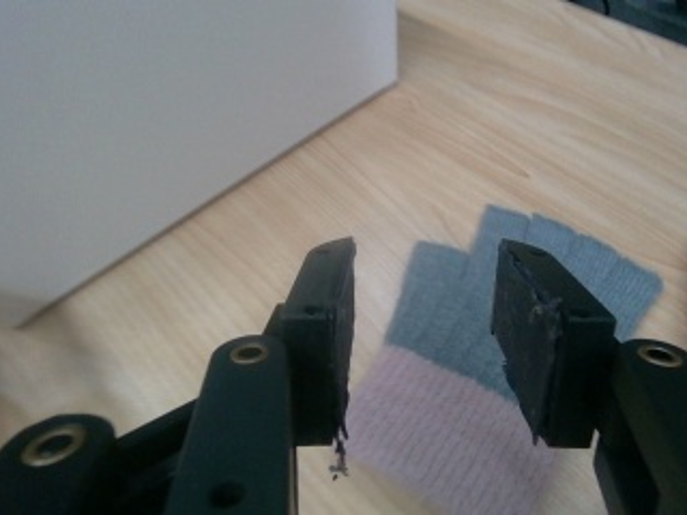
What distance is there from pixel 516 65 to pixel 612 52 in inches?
2.98

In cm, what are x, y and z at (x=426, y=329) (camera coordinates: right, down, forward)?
(3.9, 3.4, 21.7)

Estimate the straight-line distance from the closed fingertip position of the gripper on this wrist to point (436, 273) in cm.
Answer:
12.3

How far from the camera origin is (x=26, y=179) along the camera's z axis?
20.9 centimetres

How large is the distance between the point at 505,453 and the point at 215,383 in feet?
0.531

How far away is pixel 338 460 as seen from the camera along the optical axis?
0.637 ft

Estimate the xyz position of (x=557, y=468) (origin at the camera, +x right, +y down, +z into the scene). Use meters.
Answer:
(0.086, 0.085, 0.181)

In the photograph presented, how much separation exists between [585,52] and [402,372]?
28.7cm

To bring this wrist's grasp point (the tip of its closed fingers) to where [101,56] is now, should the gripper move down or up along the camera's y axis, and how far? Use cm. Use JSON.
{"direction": "up", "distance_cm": 8.9}

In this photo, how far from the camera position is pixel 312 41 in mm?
261

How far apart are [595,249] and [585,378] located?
0.180 m

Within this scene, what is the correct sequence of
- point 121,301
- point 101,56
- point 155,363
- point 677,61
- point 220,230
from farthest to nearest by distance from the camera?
point 677,61 → point 220,230 → point 121,301 → point 155,363 → point 101,56

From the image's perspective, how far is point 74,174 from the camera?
22.1cm

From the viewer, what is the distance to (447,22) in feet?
1.239

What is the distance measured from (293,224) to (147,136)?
0.086 metres

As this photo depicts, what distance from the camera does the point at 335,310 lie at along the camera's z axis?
0.078 m

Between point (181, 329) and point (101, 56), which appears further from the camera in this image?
point (181, 329)

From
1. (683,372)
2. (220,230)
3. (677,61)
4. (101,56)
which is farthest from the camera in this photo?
(677,61)

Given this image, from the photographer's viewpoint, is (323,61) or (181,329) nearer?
(181,329)

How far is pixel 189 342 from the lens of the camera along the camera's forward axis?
9.22 inches

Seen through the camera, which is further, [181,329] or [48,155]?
[181,329]

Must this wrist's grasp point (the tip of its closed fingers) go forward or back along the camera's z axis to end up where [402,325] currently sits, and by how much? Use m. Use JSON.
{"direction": "forward", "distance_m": 0.110}

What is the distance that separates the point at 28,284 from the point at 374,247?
172 mm

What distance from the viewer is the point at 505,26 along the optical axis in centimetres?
36.6

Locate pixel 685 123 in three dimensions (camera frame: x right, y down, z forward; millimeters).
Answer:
(222, -87, 285)

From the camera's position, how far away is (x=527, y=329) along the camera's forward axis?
8.3cm

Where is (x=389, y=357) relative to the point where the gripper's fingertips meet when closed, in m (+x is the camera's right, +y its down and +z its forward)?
(0.004, 0.040, 0.105)
